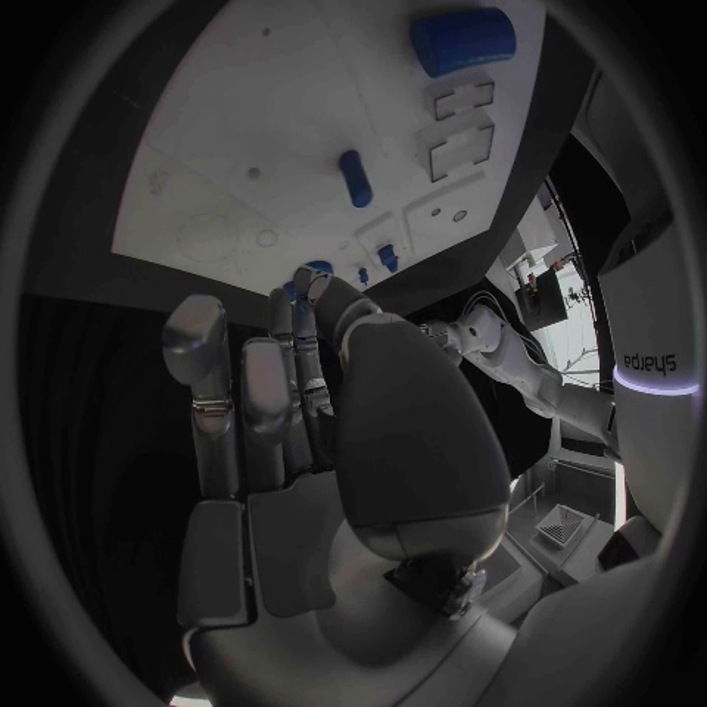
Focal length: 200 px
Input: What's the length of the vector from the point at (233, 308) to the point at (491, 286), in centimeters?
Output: Estimated: 161.3cm.
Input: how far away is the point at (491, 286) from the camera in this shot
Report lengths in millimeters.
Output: 1234mm.
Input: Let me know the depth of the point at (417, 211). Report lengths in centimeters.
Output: It's roughly 21.3cm from the lens.
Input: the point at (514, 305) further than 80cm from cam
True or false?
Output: true
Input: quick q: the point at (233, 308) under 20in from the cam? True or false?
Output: true
